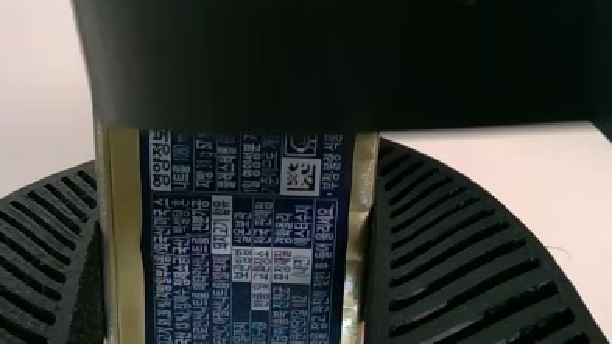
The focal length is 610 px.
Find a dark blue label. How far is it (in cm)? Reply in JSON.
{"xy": [246, 209], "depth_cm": 10.6}
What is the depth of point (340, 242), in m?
0.107
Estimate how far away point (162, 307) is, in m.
0.110
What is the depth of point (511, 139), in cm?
42.7
